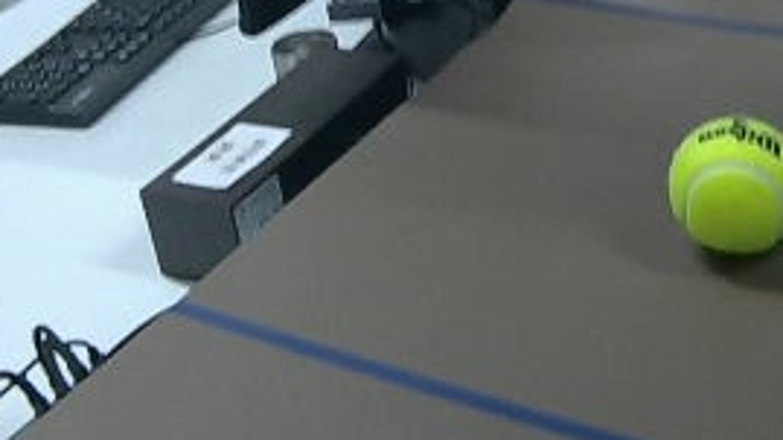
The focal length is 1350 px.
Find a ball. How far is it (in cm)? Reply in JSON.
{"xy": [734, 170], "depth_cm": 65.6}
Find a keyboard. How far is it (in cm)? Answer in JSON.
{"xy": [146, 13], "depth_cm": 132.1}
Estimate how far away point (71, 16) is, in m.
1.382
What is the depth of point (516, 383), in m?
0.623
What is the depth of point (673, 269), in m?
0.683
